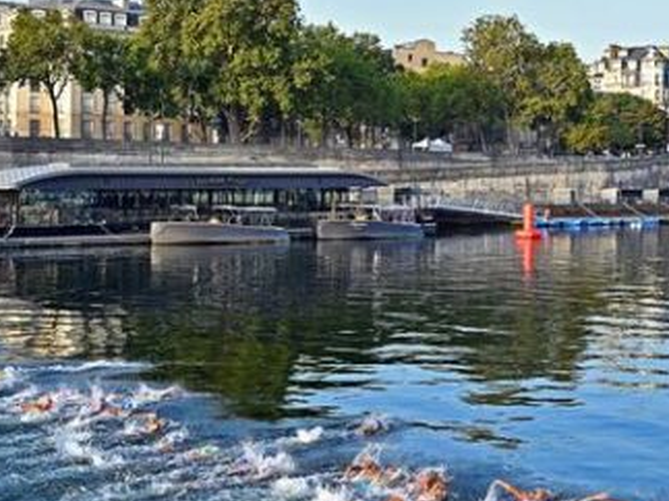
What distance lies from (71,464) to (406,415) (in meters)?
6.93

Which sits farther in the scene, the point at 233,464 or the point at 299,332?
the point at 299,332

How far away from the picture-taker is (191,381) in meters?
29.0

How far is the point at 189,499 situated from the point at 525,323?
23.3 metres

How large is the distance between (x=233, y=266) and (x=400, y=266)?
8.13 m

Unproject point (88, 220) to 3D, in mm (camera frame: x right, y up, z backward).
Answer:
(-14234, 1751, -78122)

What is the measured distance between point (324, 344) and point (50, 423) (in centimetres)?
1256

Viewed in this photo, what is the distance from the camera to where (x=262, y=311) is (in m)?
43.8

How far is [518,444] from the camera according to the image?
22.5 m

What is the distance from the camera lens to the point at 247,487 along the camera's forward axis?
62.9ft

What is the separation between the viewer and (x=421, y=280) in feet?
185

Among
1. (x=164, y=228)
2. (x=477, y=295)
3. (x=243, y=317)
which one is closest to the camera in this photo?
(x=243, y=317)

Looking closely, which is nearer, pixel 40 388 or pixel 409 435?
pixel 409 435

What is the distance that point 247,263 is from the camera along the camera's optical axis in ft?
214

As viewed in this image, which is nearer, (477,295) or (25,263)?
(477,295)

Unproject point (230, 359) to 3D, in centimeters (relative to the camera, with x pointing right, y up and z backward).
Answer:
(-251, -267, -3267)

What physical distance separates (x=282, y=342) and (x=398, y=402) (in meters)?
9.82

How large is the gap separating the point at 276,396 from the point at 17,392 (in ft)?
16.9

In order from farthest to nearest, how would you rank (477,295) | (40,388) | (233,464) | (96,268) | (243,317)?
(96,268) > (477,295) > (243,317) > (40,388) > (233,464)

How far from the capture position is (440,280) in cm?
5636

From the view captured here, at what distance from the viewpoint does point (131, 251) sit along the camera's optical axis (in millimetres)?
73680

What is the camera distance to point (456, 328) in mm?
39468

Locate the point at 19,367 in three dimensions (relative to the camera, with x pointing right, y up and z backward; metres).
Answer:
(-7.21, -2.70, -31.12)
